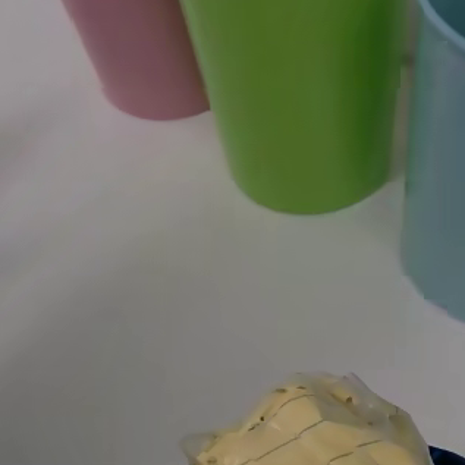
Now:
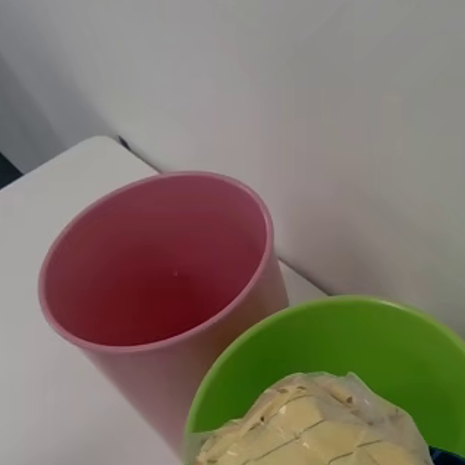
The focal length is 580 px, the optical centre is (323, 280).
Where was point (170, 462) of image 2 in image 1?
[118, 117]
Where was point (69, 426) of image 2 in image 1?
[13, 100]
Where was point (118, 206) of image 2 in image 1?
out of view
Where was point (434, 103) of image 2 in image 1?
out of view
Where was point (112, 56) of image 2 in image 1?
out of view
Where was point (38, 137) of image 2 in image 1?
out of view
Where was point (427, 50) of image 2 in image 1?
out of view
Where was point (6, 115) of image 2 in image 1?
out of view
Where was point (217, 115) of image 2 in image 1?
out of view
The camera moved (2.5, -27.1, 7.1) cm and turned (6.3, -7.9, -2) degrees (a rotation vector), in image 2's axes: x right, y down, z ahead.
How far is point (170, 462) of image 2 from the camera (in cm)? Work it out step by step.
Match in image 1: (118, 117)
Lens distortion: small
With the camera's turn undone = (118, 117) rotated by (-6.3, 7.9, 2) degrees = (212, 183)
Shift in y = 183 - 462 = -279 px
Pixels from centre = 183 - 280 = -97 px
Depth = (focal length * move down - pixels from centre * move ahead) / shift = (580 * (-27.1) - (-97) * 7.1) / (-279) = (-15718 - (-688.7)) / (-279) = -15029.3 / (-279) = 53.9 cm
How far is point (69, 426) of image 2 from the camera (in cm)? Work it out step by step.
Match in image 1: (13, 100)
Lens distortion: too large to triangulate
Depth ≈ 57.0 cm
